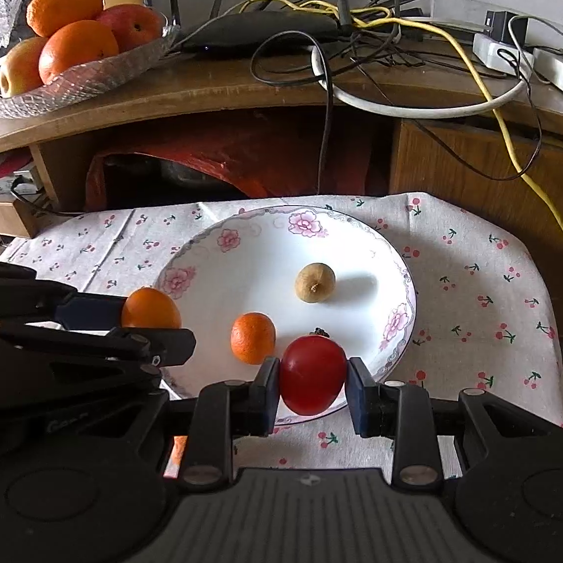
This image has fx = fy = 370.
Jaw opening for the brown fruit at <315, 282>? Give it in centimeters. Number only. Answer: 2.8
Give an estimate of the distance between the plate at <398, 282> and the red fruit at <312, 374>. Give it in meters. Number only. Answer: 0.130
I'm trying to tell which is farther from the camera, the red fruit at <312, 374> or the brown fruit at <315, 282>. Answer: brown fruit
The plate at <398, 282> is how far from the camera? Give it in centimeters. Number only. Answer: 24.4
